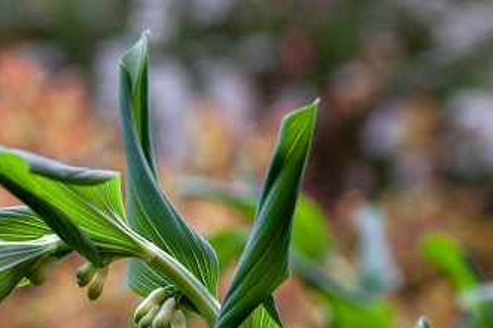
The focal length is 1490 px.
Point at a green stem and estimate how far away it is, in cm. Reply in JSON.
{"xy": [185, 284], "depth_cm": 48.1}
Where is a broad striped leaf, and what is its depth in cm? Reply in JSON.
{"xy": [149, 190], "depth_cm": 49.8}
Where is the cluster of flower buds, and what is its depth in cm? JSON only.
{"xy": [163, 319], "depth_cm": 47.6}
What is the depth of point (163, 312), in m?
0.48
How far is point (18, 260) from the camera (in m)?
0.46
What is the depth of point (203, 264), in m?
0.50
